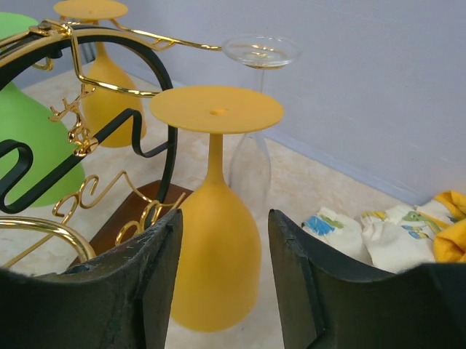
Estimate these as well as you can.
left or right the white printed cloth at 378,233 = Right
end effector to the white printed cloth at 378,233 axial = 100 mm
